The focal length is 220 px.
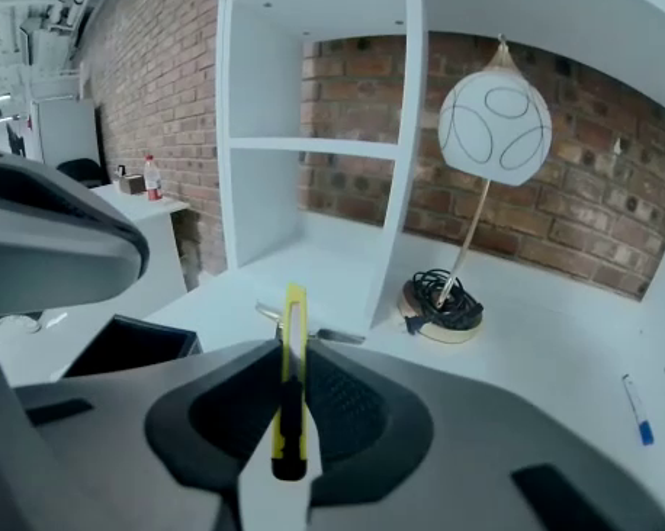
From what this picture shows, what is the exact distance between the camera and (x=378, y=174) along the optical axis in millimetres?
510

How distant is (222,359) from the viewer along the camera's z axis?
8.2 cm

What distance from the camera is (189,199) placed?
2.801 ft

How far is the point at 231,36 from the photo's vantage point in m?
0.197

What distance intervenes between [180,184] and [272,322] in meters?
0.935

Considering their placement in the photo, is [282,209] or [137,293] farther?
[137,293]

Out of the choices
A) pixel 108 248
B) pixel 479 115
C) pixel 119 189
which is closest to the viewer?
pixel 108 248

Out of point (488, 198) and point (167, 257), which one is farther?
point (167, 257)

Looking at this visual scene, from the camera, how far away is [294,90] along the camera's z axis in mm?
376

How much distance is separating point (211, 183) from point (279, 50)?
61.4 cm

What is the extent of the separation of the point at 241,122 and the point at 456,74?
454mm

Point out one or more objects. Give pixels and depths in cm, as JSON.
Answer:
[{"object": "black box", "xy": [127, 343], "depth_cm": 14.2}]

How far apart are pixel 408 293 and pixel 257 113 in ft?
1.370

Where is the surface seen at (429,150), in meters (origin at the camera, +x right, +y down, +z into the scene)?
(0.226, -0.252, 0.441)

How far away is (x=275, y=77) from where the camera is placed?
31.4 centimetres

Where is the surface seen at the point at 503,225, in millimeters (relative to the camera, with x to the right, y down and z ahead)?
(398, -80, 448)

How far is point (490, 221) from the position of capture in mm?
456

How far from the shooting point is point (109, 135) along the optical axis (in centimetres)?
100.4
